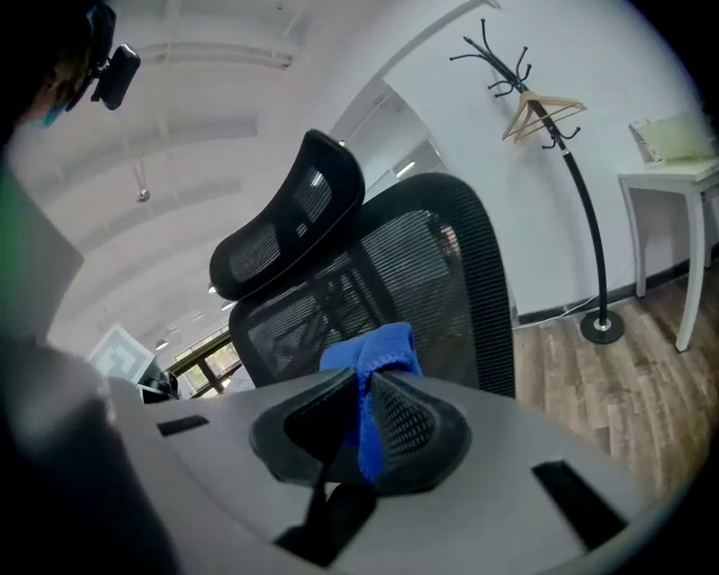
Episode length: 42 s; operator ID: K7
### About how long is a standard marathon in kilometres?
A standard marathon is about 42.2 kilometres long.

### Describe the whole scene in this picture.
A wide, round camera view shows a gripper with a blue cloth between its dark fingers, in front of a black mesh office chair. Behind it are white walls, a coat stand with a wooden hanger, and a white table on a wood-look floor. Part of a person wearing something dark on their head is visible at the upper left.

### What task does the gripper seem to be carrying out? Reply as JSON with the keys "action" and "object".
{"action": "holding", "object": "blue cloth"}

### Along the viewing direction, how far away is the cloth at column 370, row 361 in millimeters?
103 mm.

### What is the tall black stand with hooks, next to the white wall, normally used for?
Hanging coats and clothes

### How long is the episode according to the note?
The episode is 42 s long.

